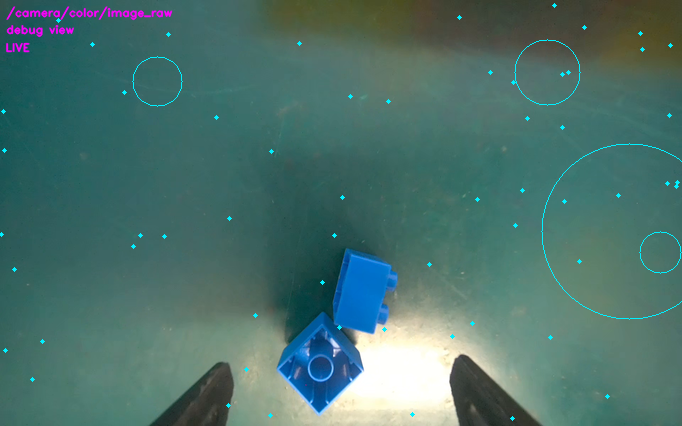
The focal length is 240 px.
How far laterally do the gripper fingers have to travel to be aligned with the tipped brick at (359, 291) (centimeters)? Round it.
Right 1 centimetre
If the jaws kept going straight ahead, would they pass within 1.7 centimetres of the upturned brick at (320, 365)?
No
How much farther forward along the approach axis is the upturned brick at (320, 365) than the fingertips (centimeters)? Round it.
Approx. 2 centimetres
